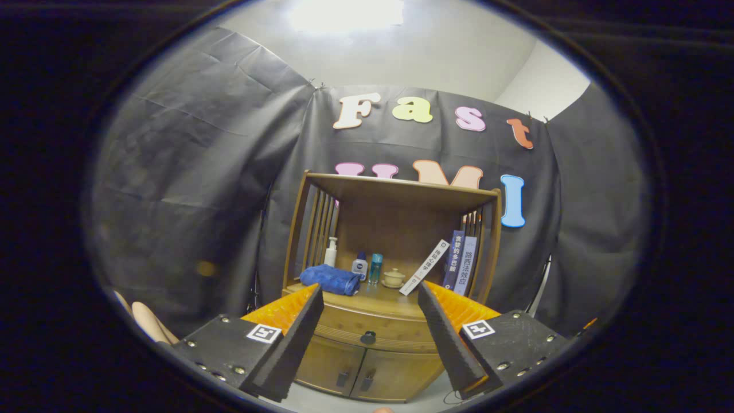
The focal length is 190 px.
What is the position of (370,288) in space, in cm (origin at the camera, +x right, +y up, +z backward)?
(-0.5, -29.7, -60.7)

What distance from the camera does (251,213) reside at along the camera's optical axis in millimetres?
725

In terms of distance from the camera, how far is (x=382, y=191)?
1.876 feet

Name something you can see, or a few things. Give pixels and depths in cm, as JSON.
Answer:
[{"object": "small lidded cup", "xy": [394, 278], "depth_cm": 63.3}, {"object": "small white-and-blue bottle", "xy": [360, 267], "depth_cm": 70.4}, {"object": "countertop", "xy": [376, 295], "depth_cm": 54.4}, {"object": "white pump bottle", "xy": [331, 252], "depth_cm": 69.8}, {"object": "folded blue towel", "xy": [331, 280], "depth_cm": 50.3}, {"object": "wooden cabinet", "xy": [395, 252], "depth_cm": 75.8}]

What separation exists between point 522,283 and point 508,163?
0.74 meters

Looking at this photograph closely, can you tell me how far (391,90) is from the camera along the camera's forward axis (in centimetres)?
104.5

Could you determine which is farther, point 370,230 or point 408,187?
point 370,230

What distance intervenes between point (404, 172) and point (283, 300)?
828 mm

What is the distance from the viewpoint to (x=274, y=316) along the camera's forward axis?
8.4cm

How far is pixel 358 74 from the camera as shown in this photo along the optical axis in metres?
1.17

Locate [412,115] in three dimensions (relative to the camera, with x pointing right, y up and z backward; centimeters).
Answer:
(24.1, 67.4, -95.8)

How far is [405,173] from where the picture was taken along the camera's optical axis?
85.0 centimetres

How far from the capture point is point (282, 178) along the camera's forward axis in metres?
0.85

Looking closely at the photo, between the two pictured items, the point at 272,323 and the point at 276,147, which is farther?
the point at 276,147

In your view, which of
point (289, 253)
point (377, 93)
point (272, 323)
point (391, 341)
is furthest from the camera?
point (377, 93)

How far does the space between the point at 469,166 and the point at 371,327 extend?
2.930ft

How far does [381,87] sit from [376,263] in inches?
51.92

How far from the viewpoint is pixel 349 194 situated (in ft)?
2.22
